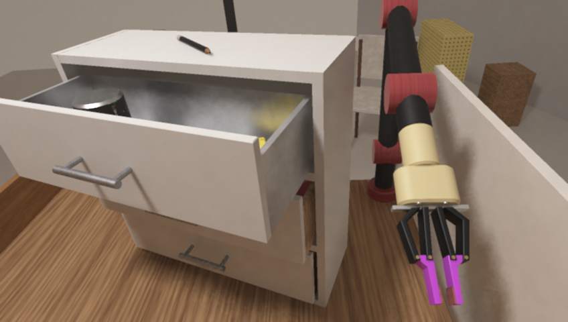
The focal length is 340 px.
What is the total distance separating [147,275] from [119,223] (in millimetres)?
226

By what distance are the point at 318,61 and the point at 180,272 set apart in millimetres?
580

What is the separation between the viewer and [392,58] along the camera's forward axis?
607 millimetres

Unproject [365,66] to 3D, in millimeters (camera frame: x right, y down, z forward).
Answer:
(616, -712, 2598)

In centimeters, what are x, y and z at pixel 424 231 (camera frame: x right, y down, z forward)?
(18.0, 8.9, 43.8)

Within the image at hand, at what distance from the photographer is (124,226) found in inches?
36.60

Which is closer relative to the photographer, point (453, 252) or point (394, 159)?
point (453, 252)

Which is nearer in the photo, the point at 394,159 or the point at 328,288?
the point at 328,288

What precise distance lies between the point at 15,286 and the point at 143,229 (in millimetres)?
324

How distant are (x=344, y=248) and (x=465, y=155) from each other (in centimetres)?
32.5

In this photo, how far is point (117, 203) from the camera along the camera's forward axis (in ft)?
2.280

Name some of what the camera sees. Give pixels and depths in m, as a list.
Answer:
- pencil (193,44): 0.554 m

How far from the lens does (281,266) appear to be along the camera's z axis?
65.0 cm

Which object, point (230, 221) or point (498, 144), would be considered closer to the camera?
point (230, 221)

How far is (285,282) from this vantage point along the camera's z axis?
0.672m

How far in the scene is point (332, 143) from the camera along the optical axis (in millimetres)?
524

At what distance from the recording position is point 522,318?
514 mm

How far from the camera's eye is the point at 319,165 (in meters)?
0.501
